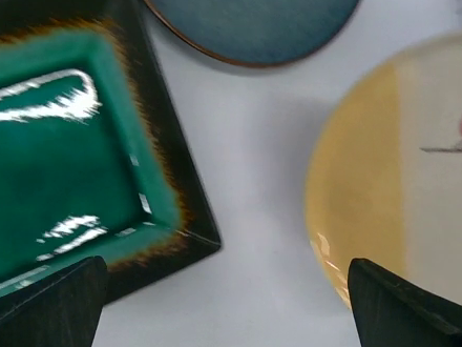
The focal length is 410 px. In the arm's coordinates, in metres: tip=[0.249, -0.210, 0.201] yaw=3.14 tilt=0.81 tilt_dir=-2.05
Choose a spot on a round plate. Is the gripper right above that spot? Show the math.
Round plate: at (254, 13)
Where the gripper would land: (133, 203)
Gap right in the image: about 0.096 m
Gap up in the image: about 0.142 m
Image right, in the arm's axes = (cos(yaw), sin(yaw)) = (cos(3.14), sin(3.14)) = (-1.000, 0.002)
Image up, in the arm's axes = (-sin(yaw), cos(yaw)) = (-0.002, -1.000)
Move = gap right * image right + gap up * image up = 0.096 * (-1.000, 0.002) + 0.142 * (-0.002, -1.000) = (-0.096, -0.142) m
Target = tip + move = (0.249, -0.210) + (-0.096, -0.142) = (0.153, -0.352) m
Distance to move = sqrt((-0.096)^2 + (-0.142)^2) = 0.171 m
Lined up (within 0.02 m)? 0.171 >= 0.02, so no
